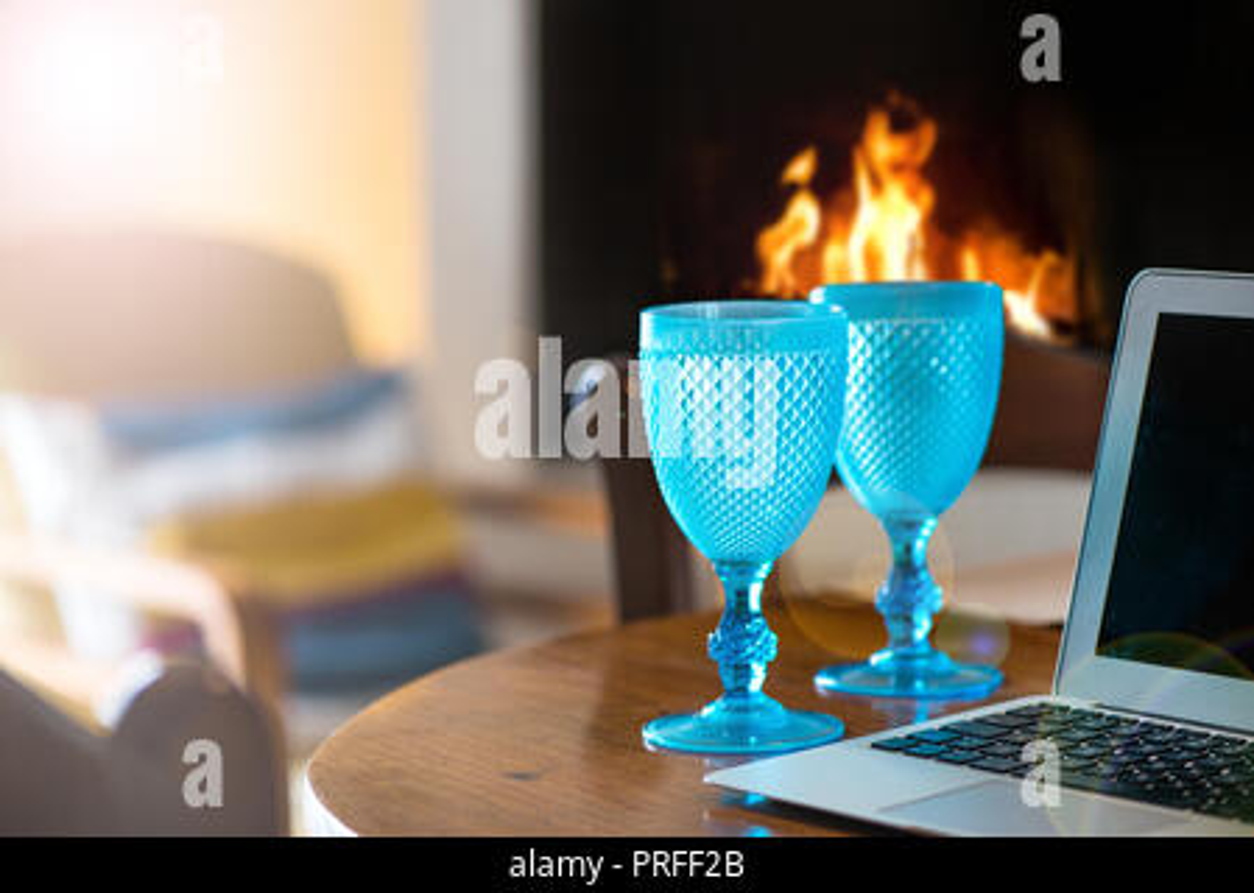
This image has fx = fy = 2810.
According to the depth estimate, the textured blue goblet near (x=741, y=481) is 103.2 centimeters from the camera.
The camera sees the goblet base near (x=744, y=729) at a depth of 106.3 centimeters.
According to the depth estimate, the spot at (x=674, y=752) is 105.4 centimeters from the camera.
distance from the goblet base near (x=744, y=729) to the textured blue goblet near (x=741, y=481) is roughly 9.9 centimeters
